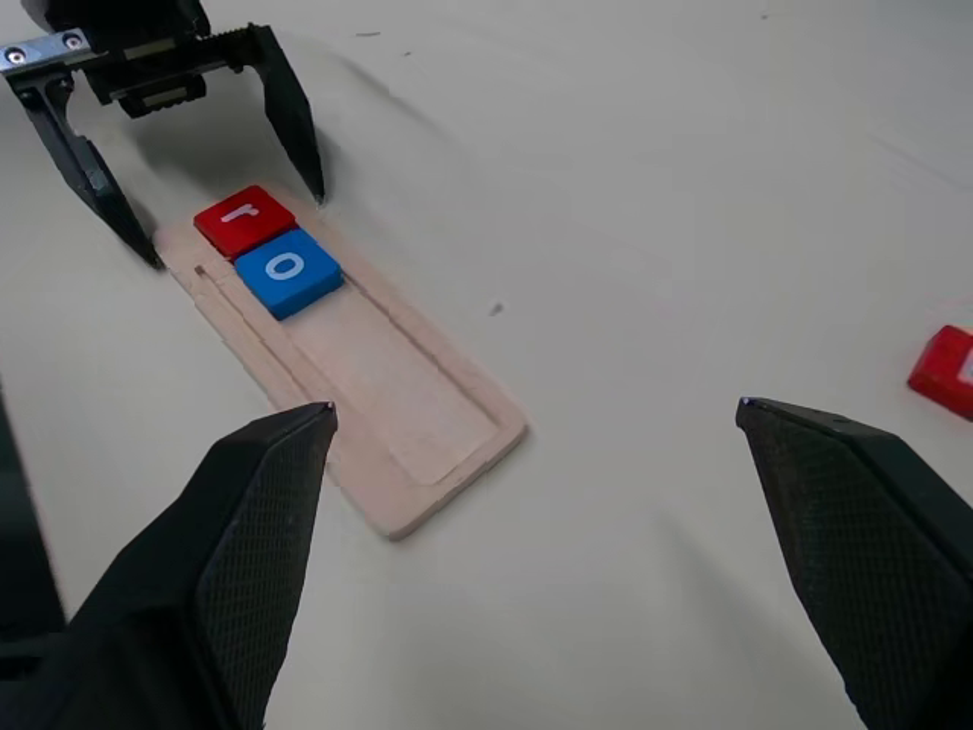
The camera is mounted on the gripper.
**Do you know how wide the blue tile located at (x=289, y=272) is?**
My estimate is 3.1 cm.

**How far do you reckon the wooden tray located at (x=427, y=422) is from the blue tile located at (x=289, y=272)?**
~8.1 cm

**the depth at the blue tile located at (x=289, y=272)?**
It's roughly 22.6 cm from the lens.

